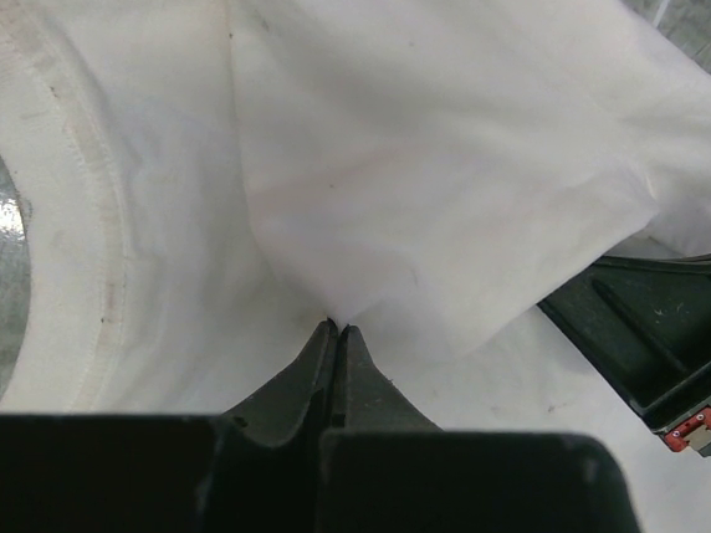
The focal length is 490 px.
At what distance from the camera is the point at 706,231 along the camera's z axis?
0.804 feet

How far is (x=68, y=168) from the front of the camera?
0.15 metres

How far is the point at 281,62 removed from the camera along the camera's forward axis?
0.15m

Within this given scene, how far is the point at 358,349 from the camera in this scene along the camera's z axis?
4.67 inches

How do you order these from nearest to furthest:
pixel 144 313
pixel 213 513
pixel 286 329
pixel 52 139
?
1. pixel 213 513
2. pixel 52 139
3. pixel 144 313
4. pixel 286 329

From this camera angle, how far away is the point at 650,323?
0.609ft

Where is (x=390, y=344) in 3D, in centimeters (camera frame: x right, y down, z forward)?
(1.5, 3.4, 20.9)

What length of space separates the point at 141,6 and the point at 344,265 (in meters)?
0.10

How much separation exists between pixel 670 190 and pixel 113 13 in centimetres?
23.4

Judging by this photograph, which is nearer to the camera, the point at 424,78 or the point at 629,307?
the point at 424,78

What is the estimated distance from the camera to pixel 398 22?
0.15 m

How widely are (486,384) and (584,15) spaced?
0.17m

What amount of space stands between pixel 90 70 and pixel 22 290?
7.3 cm

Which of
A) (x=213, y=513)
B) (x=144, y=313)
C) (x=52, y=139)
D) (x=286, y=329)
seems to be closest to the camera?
(x=213, y=513)

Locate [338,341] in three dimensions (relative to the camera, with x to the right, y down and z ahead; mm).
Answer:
(-4, 20, 127)

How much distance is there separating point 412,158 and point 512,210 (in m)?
0.05

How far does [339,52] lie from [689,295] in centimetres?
15.6

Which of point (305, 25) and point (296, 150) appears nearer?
point (305, 25)

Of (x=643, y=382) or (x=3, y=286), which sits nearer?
(x=3, y=286)

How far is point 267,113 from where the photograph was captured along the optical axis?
159mm

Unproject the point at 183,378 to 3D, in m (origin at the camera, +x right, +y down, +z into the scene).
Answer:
(-0.066, 0.043, 0.186)

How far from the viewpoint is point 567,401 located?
0.27m

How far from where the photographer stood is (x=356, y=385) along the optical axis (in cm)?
9.4
